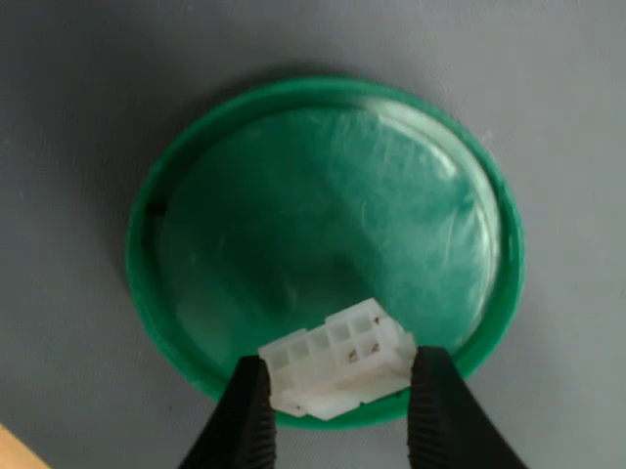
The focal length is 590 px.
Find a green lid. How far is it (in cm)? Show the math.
Pixel: (316, 195)
Edges: (127, 250), (518, 215)
Apparent size = √((518 − 127)² + (250 − 215)²) = 393 px
Actual size ≈ 8.4 cm
Depth = focal length × actual size / apparent size = 590 × 8.4 / 393 = 12.6 cm
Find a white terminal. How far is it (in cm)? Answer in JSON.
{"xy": [331, 368], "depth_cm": 11.5}
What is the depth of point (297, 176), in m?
0.123
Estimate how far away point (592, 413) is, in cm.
15.7
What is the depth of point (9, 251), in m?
0.136
